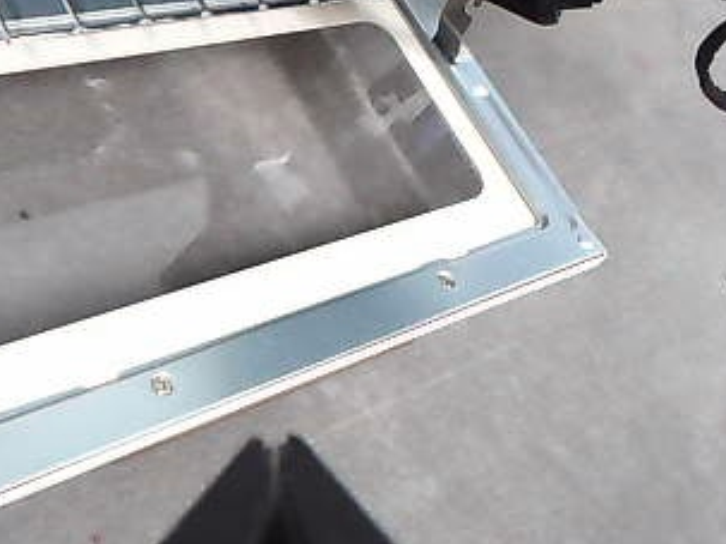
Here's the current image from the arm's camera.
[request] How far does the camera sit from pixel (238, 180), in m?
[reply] approx. 0.419 m
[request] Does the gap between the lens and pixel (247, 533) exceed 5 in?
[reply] no
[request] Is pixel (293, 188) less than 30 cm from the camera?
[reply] no
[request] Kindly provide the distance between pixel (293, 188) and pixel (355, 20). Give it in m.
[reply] approx. 0.102 m
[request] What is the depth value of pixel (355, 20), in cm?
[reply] approx. 48.9 cm
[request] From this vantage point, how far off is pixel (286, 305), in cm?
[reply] approx. 35.0 cm
